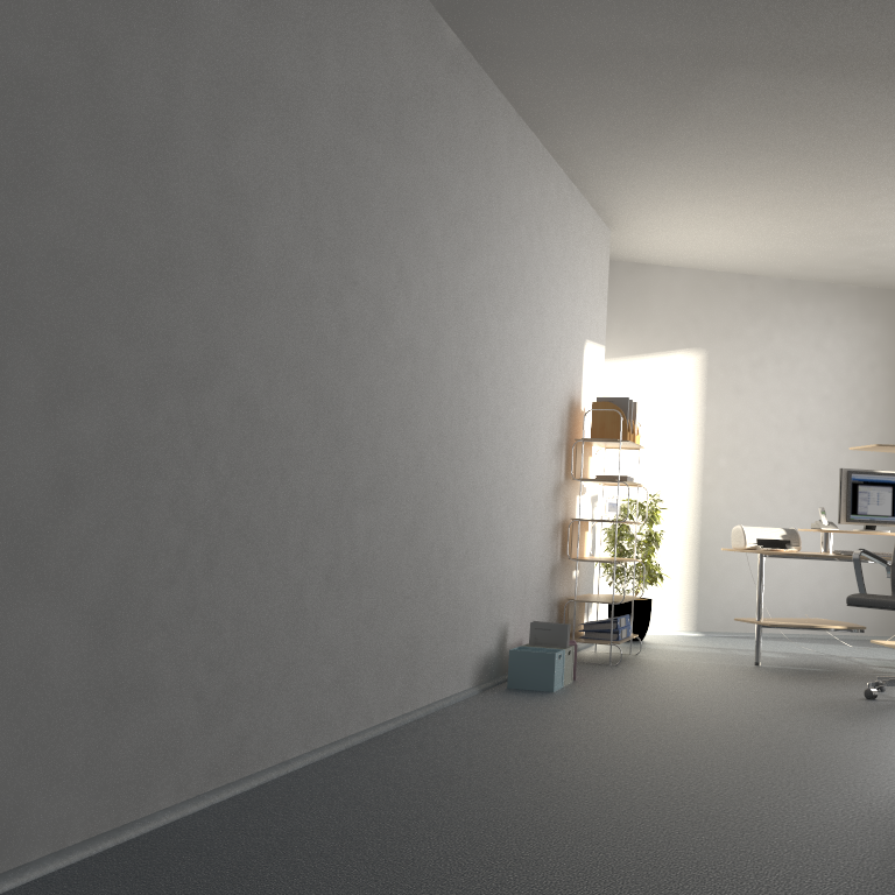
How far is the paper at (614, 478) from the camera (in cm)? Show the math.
Edges: (594, 478), (634, 479)
Physical size ~ 26.0 cm
Size in the image = sqrt((634 - 594)**2 + (479 - 478)**2) = 40 px
Focal length ~ 1030 px
Depth = focal length * physical size / size in the image = 1030 * 26.0 / 40 = 669.5 cm
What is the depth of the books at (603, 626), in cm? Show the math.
Edges: (582, 633), (631, 624)
Physical size ~ 31.9 cm
Size in the image = sqrt((631 - 582)**2 + (633 - 624)**2) = 50 px
Depth = focal length * physical size / size in the image = 1030 * 31.9 / 50 = 657.1 cm
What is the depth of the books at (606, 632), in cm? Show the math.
Edges: (581, 631), (631, 634)
Physical size ~ 32.0 cm
Size in the image = sqrt((631 - 581)**2 + (634 - 631)**2) = 50 px
Depth = focal length * physical size / size in the image = 1030 * 32.0 / 50 = 659.2 cm
